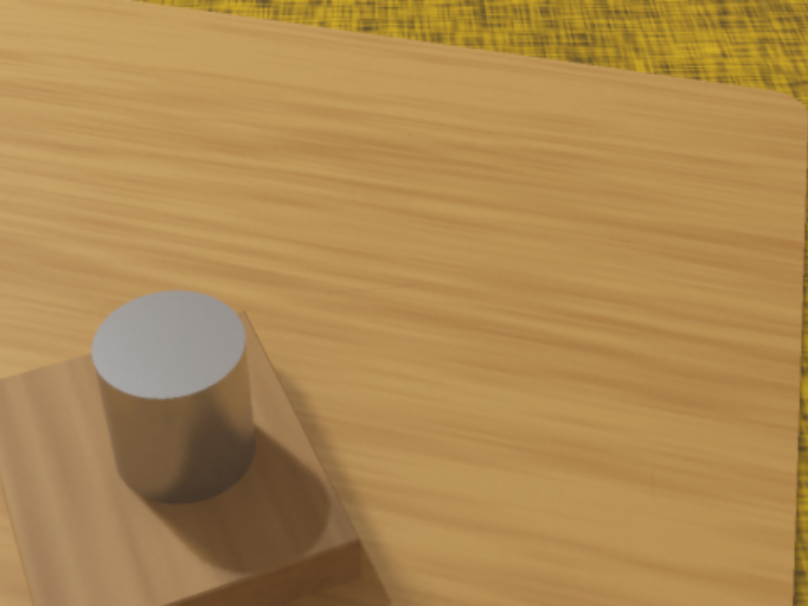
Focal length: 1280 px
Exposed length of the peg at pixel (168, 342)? 3.2 cm
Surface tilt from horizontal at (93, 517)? 0 deg
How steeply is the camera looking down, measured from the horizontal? 43 deg
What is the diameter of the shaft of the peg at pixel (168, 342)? 3.0 cm
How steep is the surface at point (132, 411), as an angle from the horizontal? 90 deg
